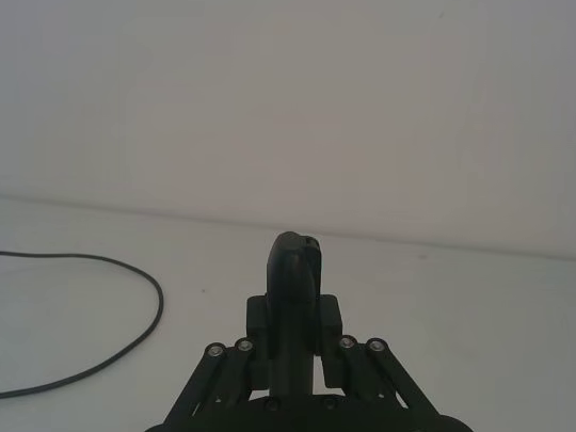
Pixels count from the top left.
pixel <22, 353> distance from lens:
352 millimeters.
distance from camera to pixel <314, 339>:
155 millimeters.
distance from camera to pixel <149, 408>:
313 millimeters.
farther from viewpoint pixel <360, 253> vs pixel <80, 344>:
Pixel <360, 253>.
